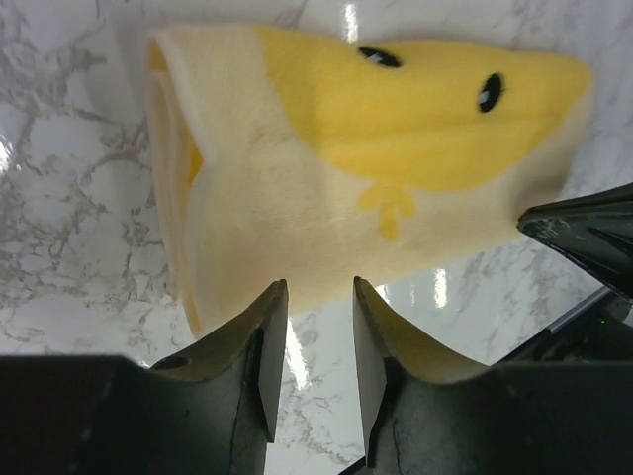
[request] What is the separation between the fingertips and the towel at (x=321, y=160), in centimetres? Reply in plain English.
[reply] From the fingertips, the distance to the towel at (x=321, y=160) comes to 5.5 cm.
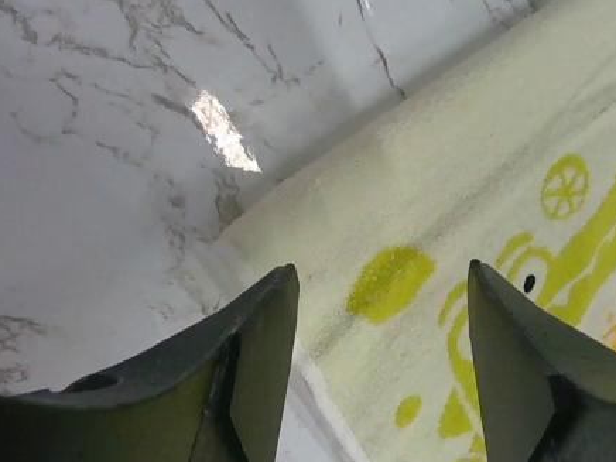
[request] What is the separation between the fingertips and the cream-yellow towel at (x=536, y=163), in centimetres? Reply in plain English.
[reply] From the fingertips, the distance to the cream-yellow towel at (x=536, y=163) comes to 12.8 cm.
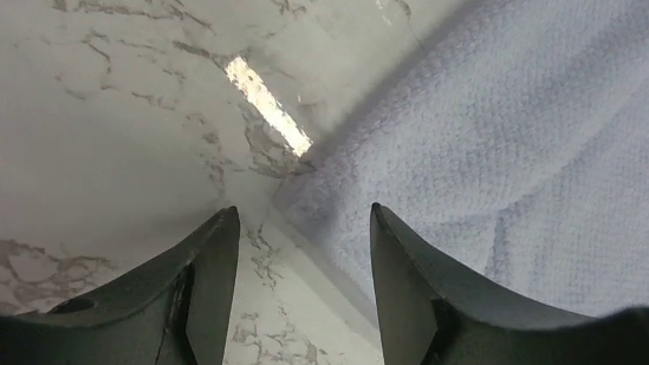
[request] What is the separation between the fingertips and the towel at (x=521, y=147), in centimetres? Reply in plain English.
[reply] From the fingertips, the distance to the towel at (x=521, y=147) comes to 10.6 cm.
